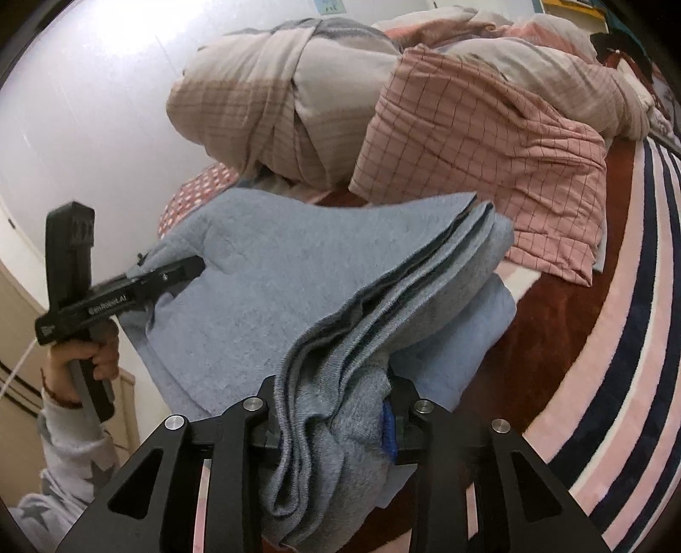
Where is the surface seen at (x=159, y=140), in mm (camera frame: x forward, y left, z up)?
(1217, 1134, 970)

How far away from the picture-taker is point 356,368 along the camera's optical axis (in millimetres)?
88

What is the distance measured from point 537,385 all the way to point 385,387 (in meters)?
0.143

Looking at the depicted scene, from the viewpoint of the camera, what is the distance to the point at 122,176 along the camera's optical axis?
3.803ft

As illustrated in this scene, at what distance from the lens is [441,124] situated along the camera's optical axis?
0.180m

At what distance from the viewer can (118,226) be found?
127.7 cm

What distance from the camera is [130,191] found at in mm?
1240

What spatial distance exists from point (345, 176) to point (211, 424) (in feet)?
1.116

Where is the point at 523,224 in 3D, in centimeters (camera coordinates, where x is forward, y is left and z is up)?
(21.0, -19.2, 6.6)

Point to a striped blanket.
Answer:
[629,340]

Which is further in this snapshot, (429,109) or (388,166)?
(388,166)

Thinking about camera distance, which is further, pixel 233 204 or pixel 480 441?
pixel 233 204

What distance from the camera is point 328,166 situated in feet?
1.086

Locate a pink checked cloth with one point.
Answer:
(476, 161)

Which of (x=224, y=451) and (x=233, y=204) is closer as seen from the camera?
(x=224, y=451)

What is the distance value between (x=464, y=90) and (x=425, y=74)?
1.38 inches

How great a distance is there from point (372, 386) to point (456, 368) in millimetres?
64

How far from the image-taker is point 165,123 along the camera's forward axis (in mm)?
1180

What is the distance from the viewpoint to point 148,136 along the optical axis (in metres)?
1.152
